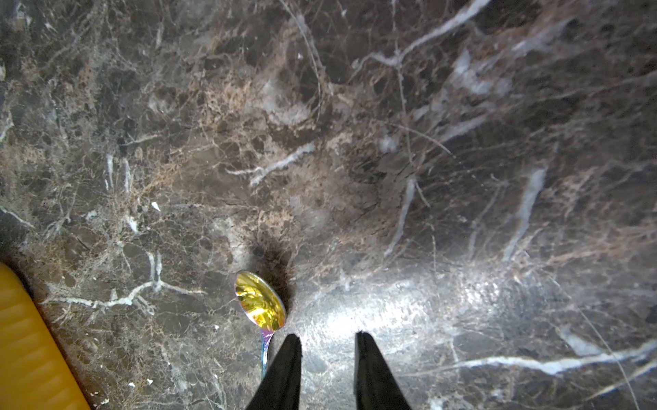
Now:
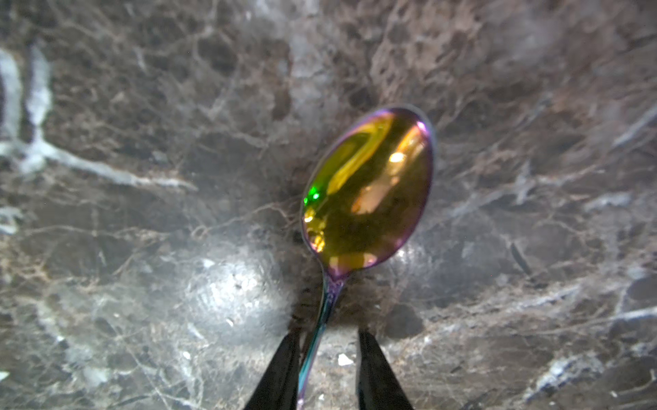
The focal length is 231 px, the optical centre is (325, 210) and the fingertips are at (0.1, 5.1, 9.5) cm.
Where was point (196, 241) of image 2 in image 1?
[210, 316]
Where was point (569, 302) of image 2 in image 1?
[414, 352]
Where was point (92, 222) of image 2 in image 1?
[175, 309]
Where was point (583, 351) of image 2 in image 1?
[450, 393]
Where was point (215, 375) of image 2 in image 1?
[229, 390]
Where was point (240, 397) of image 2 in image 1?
[243, 405]
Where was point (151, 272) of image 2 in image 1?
[197, 331]
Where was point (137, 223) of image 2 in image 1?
[189, 309]
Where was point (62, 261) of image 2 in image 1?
[167, 326]
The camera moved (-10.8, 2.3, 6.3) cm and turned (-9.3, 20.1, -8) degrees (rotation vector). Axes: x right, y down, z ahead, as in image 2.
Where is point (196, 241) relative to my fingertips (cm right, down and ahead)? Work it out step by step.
Match in image 1: (210, 316)
Lens distortion: small
Without the rotation = (210, 316) rotated by (9.3, -20.1, 8) degrees = (78, 271)
Parallax in x = 78 - 196 = -118 px
Pixels from centre = 78 - 325 = -247 px
Depth = (focal length * move right - pixels from centre * move ahead) / parallax = (231 * (-10.8) - (-247) * 6.3) / (-118) = (-2494.8 - (-1556.1)) / (-118) = -938.7 / (-118) = 8.0 cm
Right of the camera = (x - centre x) * depth / focal length = (196 - 325) * 8.0 / 231 = -4.5 cm
Down from the camera = (y - centre y) * depth / focal length = (241 - 210) * 8.0 / 231 = 1.1 cm
Offset = (right, down, depth) - fingertips = (-4.5, 1.1, 8.0) - (0.1, 5.1, 9.5) = (-4.6, -4.0, -1.5) cm
Would the fingertips close on that exact spot? no
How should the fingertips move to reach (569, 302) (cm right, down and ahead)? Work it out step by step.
Match in image 1: (414, 352)
Lens distortion: small
Without the rotation = (414, 352) rotated by (9.3, -20.1, 8) degrees = (310, 303)
Parallax in x = 310 - 569 = -259 px
Pixels from centre = 310 - 325 = -15 px
Depth = (focal length * move right - pixels from centre * move ahead) / parallax = (231 * (-10.8) - (-15) * 6.3) / (-259) = (-2494.8 - (-94.5)) / (-259) = -2400.3 / (-259) = 9.3 cm
Right of the camera ~ 9.9 cm
Down from the camera ~ 3.4 cm
Offset = (right, down, depth) - fingertips = (9.9, 3.4, 9.3) - (0.1, 5.1, 9.5) = (9.8, -1.7, -0.2) cm
Would the fingertips close on that exact spot? no
